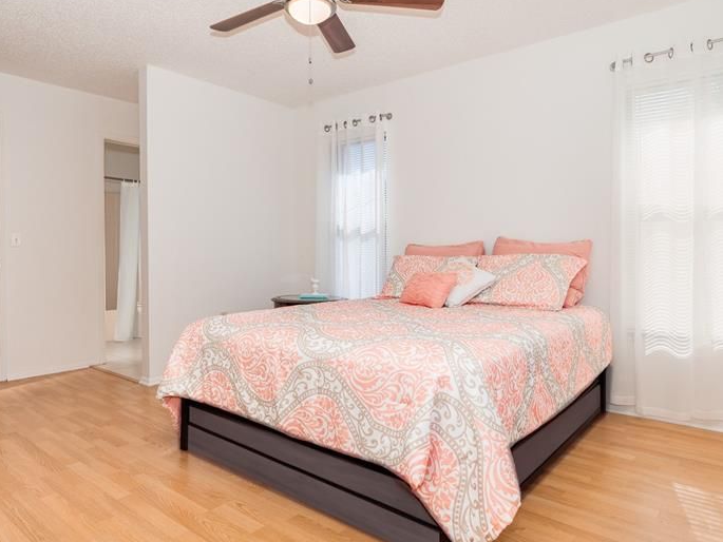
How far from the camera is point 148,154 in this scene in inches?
152

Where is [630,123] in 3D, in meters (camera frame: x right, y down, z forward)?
(1.66, -0.92, 3.18)

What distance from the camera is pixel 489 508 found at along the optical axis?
5.03 ft

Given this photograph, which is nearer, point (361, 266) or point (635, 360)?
point (635, 360)

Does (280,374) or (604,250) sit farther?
(604,250)

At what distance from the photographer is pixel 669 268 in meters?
3.07

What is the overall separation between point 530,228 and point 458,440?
236 cm

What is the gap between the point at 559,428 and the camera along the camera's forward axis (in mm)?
2481

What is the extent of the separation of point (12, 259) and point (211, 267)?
1599mm

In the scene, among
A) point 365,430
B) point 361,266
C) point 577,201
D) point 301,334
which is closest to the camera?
point 365,430

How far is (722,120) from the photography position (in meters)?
2.88

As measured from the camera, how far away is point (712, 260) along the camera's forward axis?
2.91 m

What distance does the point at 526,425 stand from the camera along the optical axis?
6.54ft

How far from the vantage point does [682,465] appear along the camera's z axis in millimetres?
2491

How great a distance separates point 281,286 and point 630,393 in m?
3.18

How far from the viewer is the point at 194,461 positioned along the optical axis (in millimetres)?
2516

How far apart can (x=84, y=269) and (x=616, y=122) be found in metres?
4.46

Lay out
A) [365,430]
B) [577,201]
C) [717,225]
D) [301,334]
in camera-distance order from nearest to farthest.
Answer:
[365,430], [301,334], [717,225], [577,201]

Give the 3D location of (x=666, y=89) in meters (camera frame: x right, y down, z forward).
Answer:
(1.82, -1.09, 3.06)

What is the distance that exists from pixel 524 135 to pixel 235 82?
2.46 meters

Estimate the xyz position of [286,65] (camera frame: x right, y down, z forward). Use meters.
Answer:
(-0.60, -1.63, 3.98)

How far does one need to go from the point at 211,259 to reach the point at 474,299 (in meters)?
2.36
